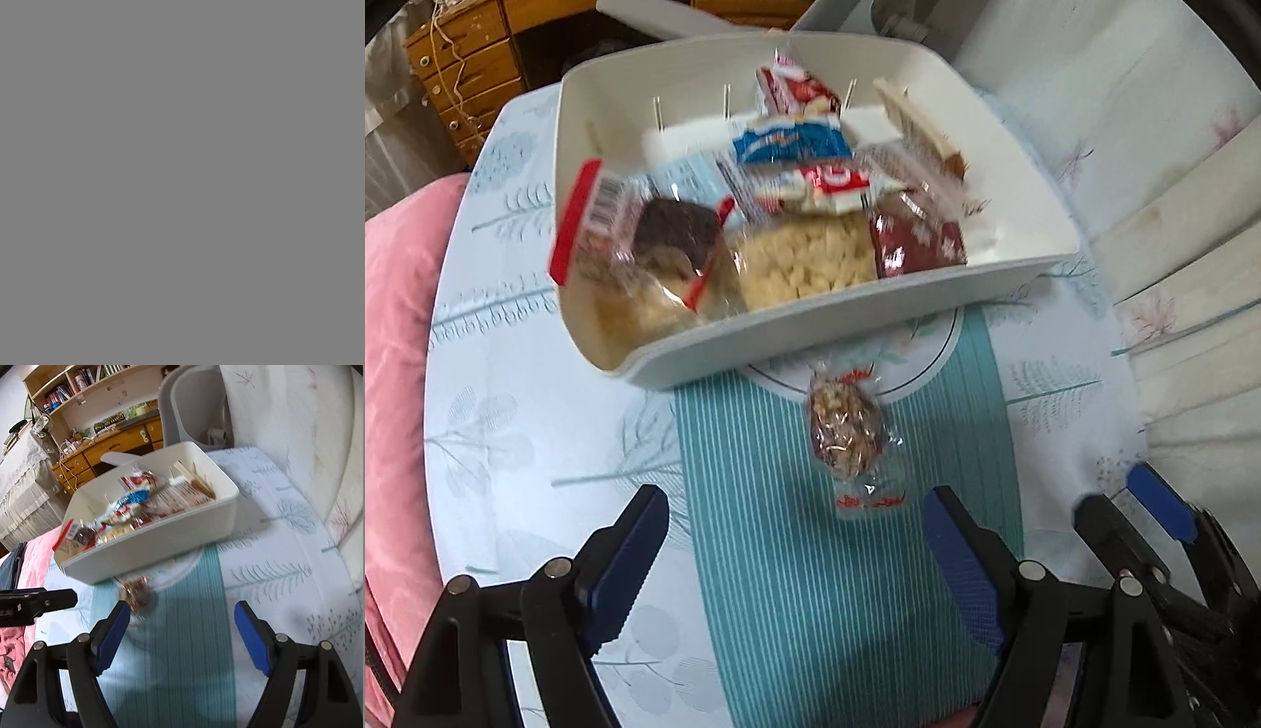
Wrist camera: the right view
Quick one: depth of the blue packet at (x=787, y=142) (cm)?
21.7 centimeters
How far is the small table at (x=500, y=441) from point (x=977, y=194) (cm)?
40.5 centimeters
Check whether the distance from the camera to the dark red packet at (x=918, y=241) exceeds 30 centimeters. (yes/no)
No
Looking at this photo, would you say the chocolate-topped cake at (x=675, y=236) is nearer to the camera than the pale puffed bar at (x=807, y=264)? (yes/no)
Yes
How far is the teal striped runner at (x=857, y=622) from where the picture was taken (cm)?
19.6 centimeters
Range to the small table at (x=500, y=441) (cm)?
17.9 centimeters
